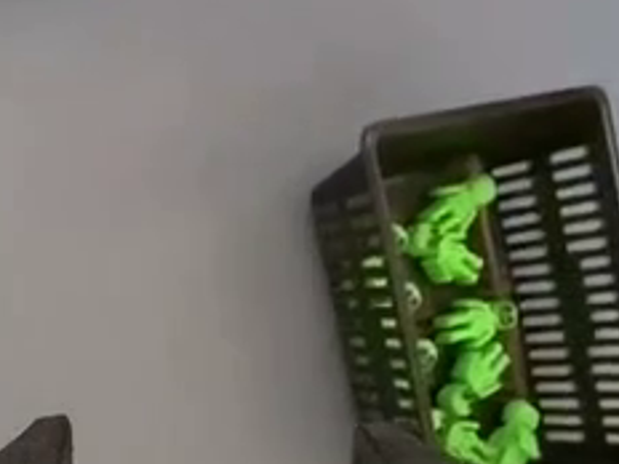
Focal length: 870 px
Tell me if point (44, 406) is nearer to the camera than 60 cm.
yes

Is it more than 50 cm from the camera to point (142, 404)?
no

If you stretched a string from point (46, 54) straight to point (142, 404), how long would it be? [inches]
4.9 in

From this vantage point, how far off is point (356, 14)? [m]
0.362 m

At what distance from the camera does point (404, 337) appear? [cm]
29.6 cm

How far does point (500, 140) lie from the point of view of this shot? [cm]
35.1 cm

